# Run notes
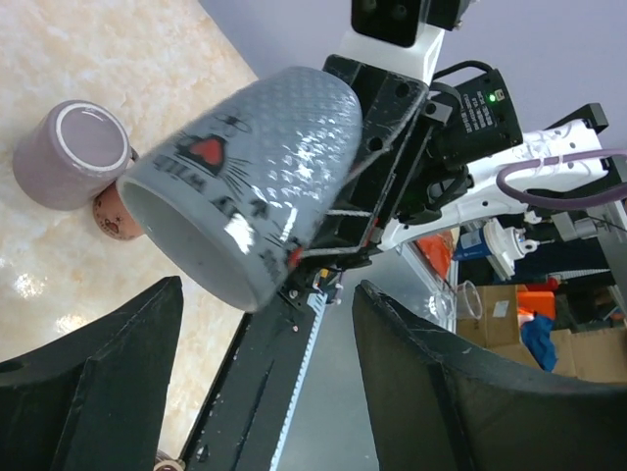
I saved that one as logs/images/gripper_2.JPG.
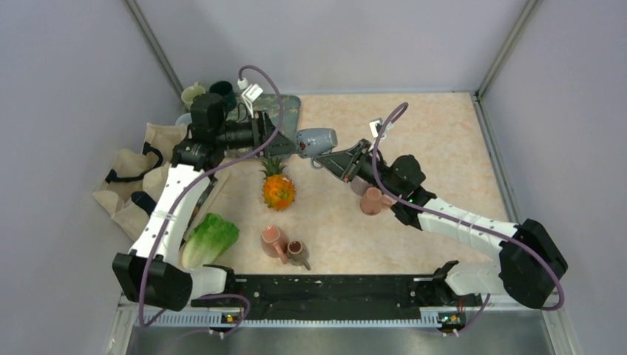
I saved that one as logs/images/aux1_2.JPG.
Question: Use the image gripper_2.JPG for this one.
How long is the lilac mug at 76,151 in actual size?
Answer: Approximately 11.8 cm.

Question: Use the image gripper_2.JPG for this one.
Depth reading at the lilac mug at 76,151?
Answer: Maybe 38.6 cm.

